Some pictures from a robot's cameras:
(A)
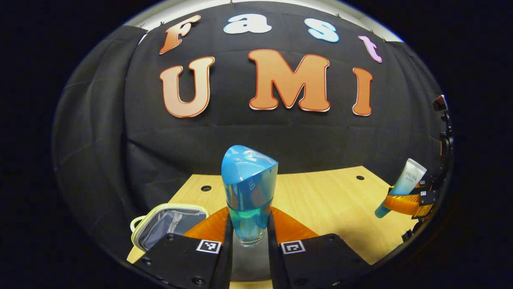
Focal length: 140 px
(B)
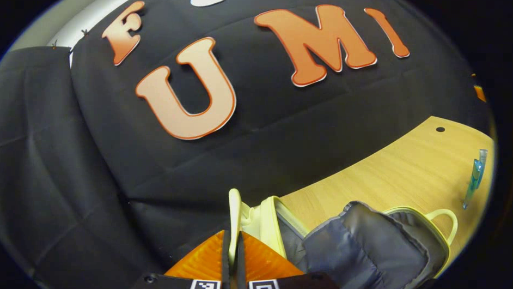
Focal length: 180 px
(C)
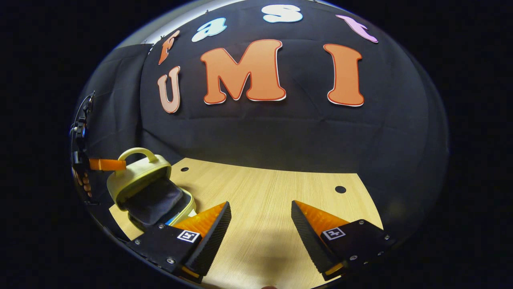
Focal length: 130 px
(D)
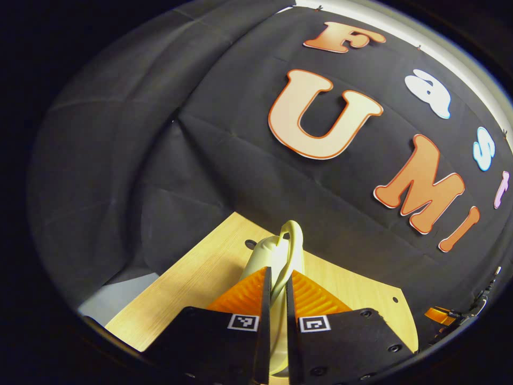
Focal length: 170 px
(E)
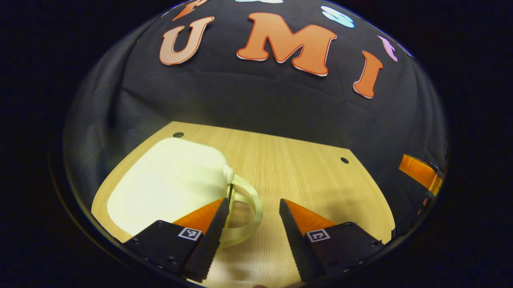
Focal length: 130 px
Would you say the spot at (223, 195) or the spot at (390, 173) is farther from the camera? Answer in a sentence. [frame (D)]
The spot at (223, 195) is the farther one.
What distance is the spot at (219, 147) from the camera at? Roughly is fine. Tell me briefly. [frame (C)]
63 centimetres or so.
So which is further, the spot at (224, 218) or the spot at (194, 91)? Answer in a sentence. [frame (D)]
The spot at (224, 218) is further.
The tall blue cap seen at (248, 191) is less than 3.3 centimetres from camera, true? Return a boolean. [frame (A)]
False
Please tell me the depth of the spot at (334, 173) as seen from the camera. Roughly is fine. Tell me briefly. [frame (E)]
50 centimetres or so.
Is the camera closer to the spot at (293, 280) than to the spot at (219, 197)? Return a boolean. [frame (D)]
True
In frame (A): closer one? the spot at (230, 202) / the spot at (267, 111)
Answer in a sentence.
I'd say the spot at (230, 202).
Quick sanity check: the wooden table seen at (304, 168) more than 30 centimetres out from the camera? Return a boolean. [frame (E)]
True
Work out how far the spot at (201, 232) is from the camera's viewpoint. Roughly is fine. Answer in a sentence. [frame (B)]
The depth is 69 centimetres.
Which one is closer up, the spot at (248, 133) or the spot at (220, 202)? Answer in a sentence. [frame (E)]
The spot at (220, 202) is nearer the lens.
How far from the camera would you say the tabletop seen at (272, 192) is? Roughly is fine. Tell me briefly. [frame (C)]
Roughly 48 centimetres from the viewpoint.
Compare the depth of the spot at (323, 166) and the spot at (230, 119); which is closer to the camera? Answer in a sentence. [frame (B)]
The nearer one is the spot at (230, 119).
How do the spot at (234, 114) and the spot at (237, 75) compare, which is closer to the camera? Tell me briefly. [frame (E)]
Going with the spot at (237, 75).
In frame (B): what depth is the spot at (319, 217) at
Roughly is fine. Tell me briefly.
50 centimetres from the camera.
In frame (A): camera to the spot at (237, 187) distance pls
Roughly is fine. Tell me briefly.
About 8 centimetres.
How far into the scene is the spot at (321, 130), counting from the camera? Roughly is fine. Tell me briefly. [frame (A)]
Close to 65 centimetres.
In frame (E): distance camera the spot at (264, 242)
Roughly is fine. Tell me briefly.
Roughly 23 centimetres from the viewpoint.
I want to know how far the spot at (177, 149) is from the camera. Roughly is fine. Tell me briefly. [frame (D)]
68 centimetres or so.
